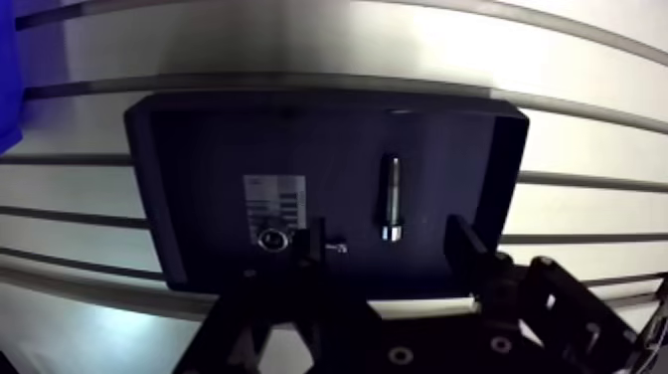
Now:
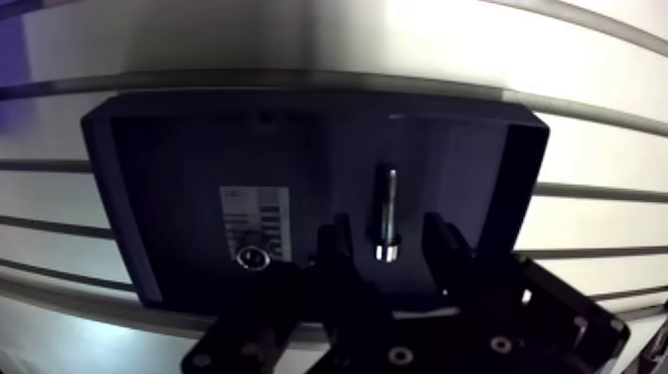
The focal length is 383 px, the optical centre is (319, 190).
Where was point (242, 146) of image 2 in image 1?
[264, 139]
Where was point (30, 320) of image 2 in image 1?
[51, 312]
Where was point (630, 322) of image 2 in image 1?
[622, 309]
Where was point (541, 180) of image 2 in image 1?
[525, 168]
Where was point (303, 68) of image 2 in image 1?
[313, 71]
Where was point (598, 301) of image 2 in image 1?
[590, 287]
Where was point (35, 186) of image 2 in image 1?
[67, 179]
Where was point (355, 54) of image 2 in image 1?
[358, 58]
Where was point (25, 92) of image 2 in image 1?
[62, 91]
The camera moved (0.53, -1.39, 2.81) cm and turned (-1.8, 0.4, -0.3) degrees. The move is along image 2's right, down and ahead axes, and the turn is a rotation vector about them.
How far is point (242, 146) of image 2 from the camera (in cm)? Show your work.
Match in image 1: (264, 139)
Lens distortion: small
With the camera's turn undone = (264, 139) rotated by (1.8, -0.4, 0.3) degrees = (261, 126)
Parallax in y = 126 - 146 = -20 px
Pixels from centre = 126 - 190 = -64 px
Depth = (focal length * move down - pixels from centre * move ahead) / parallax = (383 * (-1.39) - (-64) * 2.81) / (-20) = (-532.37 - (-179.84)) / (-20) = -352.53 / (-20) = 17.6 cm
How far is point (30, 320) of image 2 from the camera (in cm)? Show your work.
Match in image 1: (51, 312)
Lens distortion: too large to triangulate
Depth ~ 26.9 cm
